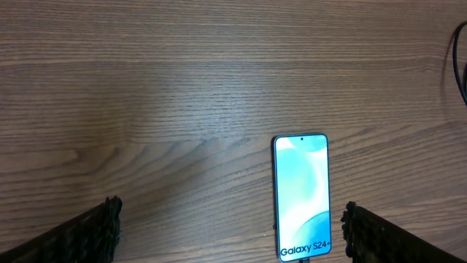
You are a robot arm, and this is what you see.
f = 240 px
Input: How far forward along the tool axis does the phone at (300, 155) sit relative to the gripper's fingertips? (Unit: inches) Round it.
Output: 7
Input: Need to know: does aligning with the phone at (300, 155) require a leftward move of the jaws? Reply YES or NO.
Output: NO
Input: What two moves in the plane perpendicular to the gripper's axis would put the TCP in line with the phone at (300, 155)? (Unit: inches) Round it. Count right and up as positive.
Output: 3, -3
